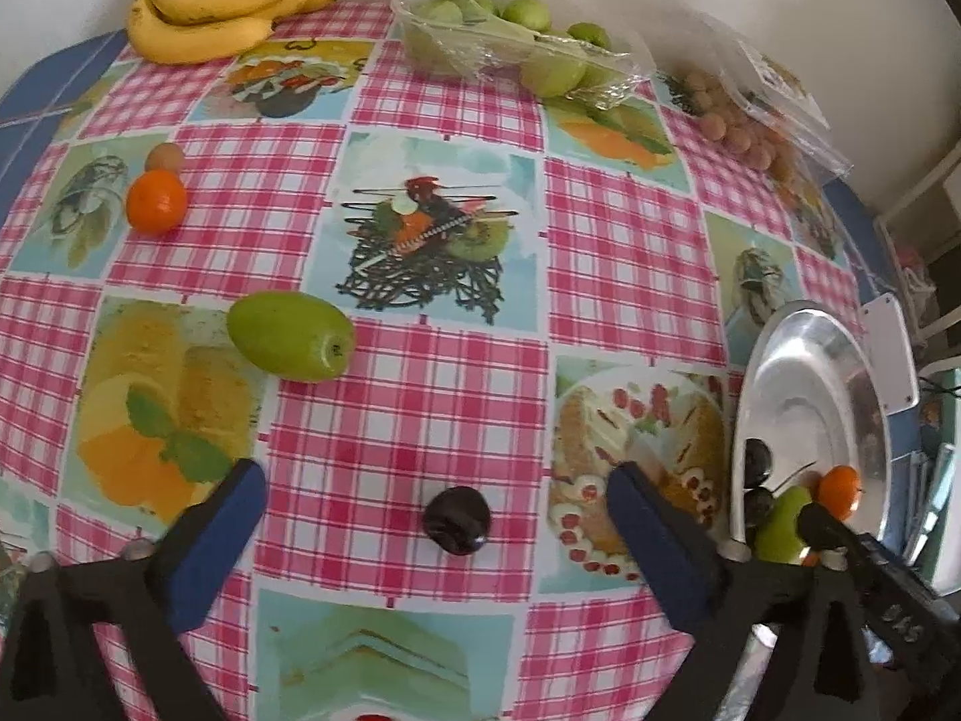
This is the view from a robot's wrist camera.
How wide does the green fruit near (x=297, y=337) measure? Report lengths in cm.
About 3 cm.
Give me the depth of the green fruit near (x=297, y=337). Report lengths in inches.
About 6 in.
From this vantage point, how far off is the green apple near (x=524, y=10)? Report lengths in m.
About 0.25 m.
